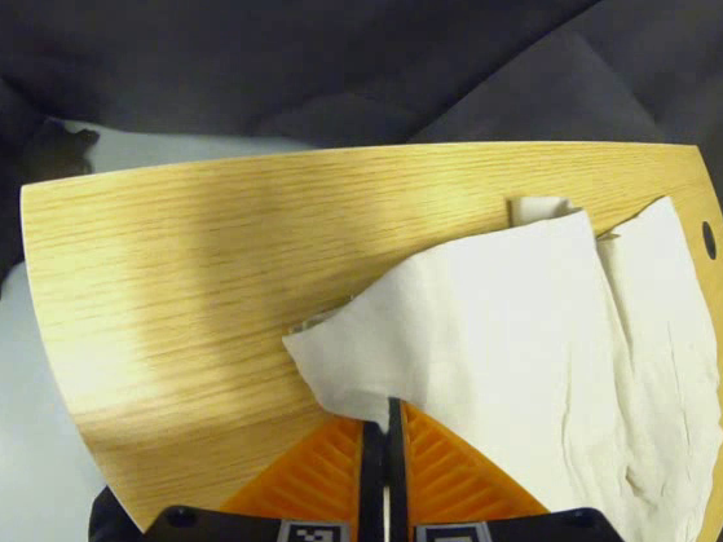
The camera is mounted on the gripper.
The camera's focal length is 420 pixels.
- For point 280,192 and point 616,291, whose distance to the camera is larger?
- Ranking point 280,192 and point 616,291 by depth, the farther comes out as point 616,291.
- i need the depth for point 285,378
No need to be exact.
- From the viewpoint of this photo, point 285,378 is 15 centimeters away.
- Estimate the distance from the camera to point 704,311. No need to be exact.
- The estimated depth of point 704,311 from the camera is 34 centimeters.
